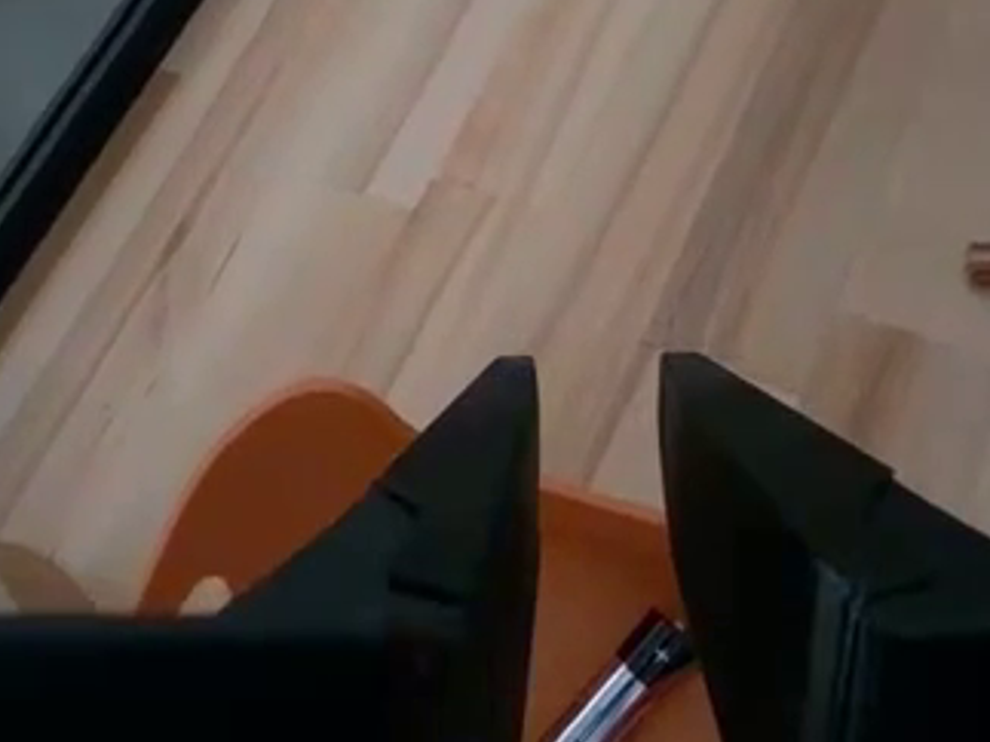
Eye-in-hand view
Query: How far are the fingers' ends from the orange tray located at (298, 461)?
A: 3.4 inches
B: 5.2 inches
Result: B
